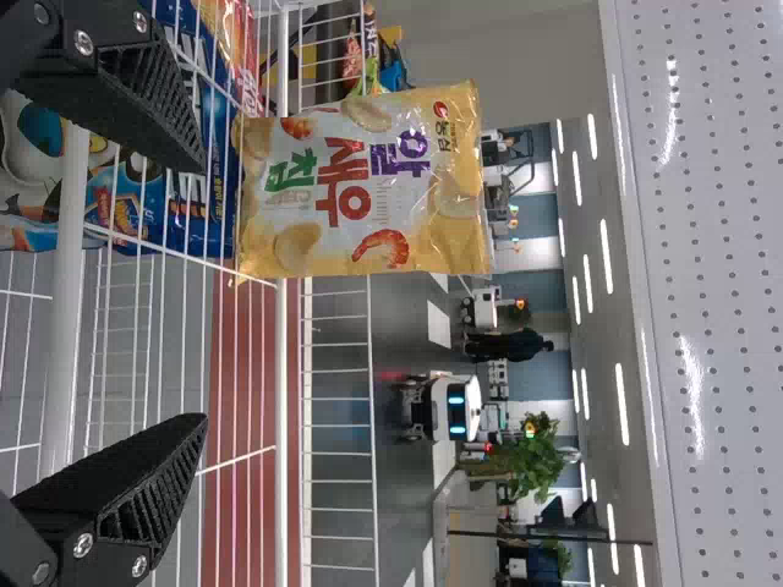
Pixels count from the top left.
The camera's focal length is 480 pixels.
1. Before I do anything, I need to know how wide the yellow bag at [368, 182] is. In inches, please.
Approximately 8.6in
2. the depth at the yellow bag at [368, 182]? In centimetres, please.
Approximately 41.7cm
